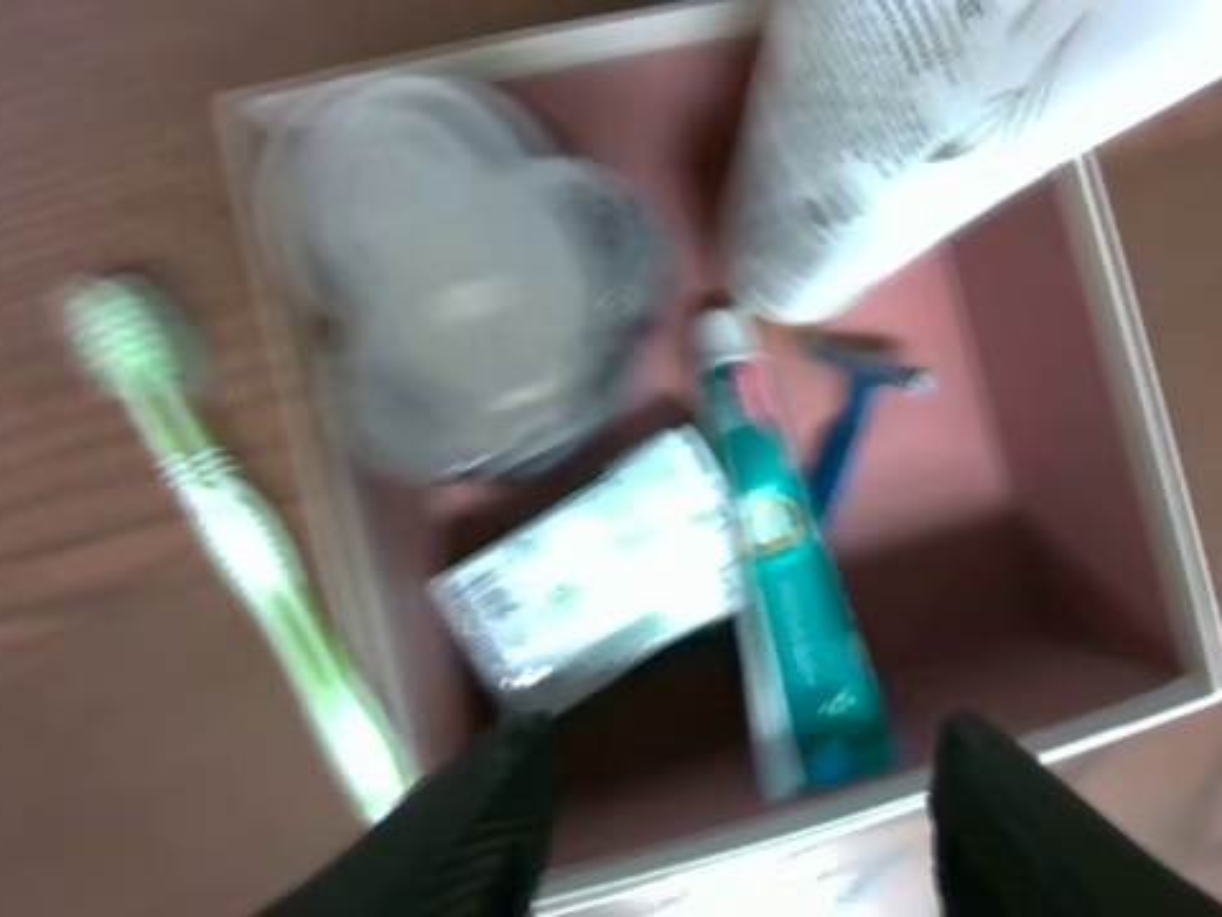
<question>Which way should the white tube located at x=971, y=128 slide to reach the farther side edge of the photo, left or right?</question>
<answer>Left.</answer>
<question>Which of the teal tube located at x=790, y=587 or the white tube located at x=971, y=128 could the wrist camera touch with a longer straight move?</question>
<answer>The teal tube.</answer>
<question>If air were blown at the white tube located at x=971, y=128 from the photo's middle outward, which way would the white tube located at x=971, y=128 be pushed, right or left?</question>
<answer>Right.</answer>
<question>Moving the white tube located at x=971, y=128 and the teal tube located at x=790, y=587 only sideways so that one eclipses the other as seen from the camera, which gets eclipsed, the teal tube located at x=790, y=587 or the white tube located at x=971, y=128?</question>
<answer>The teal tube.</answer>
